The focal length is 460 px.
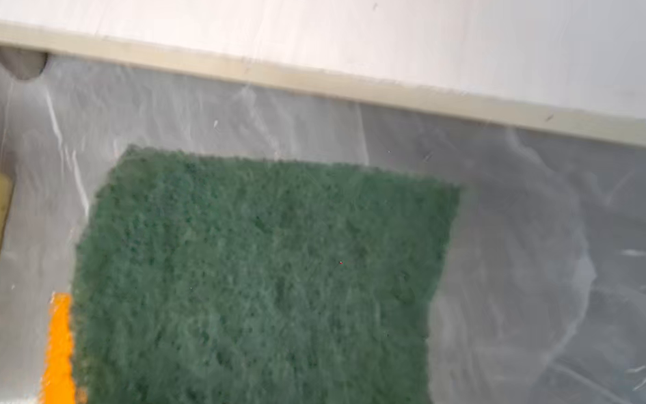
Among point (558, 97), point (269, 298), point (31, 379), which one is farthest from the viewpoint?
point (31, 379)

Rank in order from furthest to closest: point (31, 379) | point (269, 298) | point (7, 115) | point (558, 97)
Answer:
point (7, 115)
point (31, 379)
point (558, 97)
point (269, 298)

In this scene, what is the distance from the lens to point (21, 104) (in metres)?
0.263

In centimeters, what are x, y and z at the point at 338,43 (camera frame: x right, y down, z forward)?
(0.5, -6.1, 19.4)

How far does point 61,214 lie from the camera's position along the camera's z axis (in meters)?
0.242

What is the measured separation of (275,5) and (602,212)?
182 millimetres

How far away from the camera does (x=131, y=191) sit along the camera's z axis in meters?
0.083

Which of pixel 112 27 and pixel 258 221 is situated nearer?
pixel 258 221

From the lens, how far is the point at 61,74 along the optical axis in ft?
0.881

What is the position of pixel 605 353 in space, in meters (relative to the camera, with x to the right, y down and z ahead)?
(0.128, 0.065, 0.216)

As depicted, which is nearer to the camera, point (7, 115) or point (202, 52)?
point (202, 52)

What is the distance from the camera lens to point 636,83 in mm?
185

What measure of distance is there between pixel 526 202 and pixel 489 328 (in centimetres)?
6.3

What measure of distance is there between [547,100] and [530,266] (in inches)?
3.18

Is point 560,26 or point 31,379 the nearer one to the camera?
point 560,26

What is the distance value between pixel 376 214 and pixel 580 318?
179 millimetres

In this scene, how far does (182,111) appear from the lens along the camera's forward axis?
0.259 metres

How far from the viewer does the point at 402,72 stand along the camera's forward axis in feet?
0.621

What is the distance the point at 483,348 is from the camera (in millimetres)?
218

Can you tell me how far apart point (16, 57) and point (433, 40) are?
0.745ft

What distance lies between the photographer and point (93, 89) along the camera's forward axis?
0.265 m

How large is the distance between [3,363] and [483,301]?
24.0 centimetres

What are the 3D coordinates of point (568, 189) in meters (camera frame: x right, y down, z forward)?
(0.122, -0.005, 0.240)
